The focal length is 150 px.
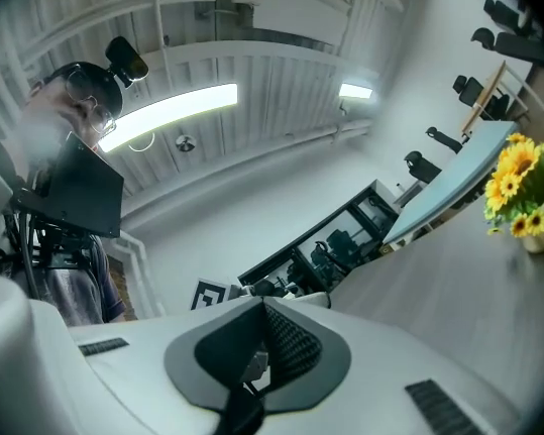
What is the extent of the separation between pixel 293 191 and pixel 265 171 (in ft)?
2.113

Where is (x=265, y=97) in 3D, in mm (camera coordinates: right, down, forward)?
(-62, -1679, 1806)

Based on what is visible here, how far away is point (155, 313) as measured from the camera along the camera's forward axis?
1.145 metres

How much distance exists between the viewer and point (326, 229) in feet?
8.659

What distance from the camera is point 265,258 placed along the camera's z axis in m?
1.880

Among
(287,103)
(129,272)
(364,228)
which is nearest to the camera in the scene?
(129,272)

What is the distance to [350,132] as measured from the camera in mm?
2927

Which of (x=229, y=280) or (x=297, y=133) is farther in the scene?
(x=297, y=133)

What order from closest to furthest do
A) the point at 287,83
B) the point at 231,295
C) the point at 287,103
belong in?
1. the point at 231,295
2. the point at 287,83
3. the point at 287,103

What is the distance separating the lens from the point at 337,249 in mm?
2469

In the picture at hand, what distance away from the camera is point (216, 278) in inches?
65.75

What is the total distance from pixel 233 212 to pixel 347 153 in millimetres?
3127

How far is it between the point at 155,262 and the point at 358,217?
11.544 feet

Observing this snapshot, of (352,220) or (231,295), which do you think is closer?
(231,295)

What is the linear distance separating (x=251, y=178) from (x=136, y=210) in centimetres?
180.4

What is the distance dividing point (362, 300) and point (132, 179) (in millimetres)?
2468

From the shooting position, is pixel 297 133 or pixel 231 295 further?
pixel 297 133

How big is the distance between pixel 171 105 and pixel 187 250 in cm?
163.3

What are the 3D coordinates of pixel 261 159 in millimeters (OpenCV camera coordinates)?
(-134, -797, 2027)

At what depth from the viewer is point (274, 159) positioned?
2.121 m

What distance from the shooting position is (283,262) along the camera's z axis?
213.6cm

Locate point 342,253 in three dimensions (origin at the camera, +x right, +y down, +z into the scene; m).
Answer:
(1.204, 0.614, 2.447)

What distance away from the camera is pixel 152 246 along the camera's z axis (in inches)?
68.45
